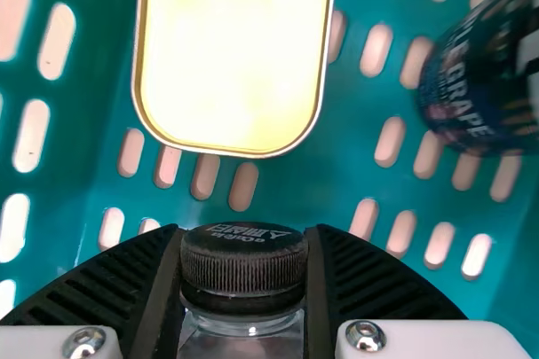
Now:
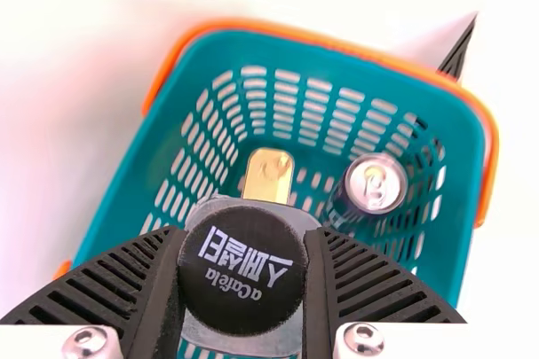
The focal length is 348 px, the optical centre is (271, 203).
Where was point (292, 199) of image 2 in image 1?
[330, 35]
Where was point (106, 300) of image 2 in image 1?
on the gripper
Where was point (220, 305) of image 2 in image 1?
moved
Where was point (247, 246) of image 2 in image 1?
moved
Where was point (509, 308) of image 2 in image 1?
out of view
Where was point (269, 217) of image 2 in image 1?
moved
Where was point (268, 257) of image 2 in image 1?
moved
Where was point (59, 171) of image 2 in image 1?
out of view
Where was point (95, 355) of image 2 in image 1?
on the gripper
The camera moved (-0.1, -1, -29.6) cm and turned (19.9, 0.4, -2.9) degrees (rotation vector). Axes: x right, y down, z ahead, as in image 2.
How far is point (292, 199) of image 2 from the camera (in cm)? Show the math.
Same point in image 1: (330, 35)
Lens distortion: small
Corrected for the turn = (330, 35) rotated by (-19.9, -0.4, 2.9) degrees = (327, 170)
Parallax in x = 327 - 292 = 35 px
Pixels from centre = 327 - 271 = 56 px
Depth = (focal length · move right - pixels from centre · move ahead) / parallax = (348 · (-0.1) - 56 · (-29.6)) / 35 = (-34.8 - (-1657.6)) / 35 = 1622.8 / 35 = 46.4 cm
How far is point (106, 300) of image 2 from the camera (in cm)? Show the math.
Same point in image 1: it moves with the camera, so can't triangulate
Estimated depth ≈ 8.4 cm
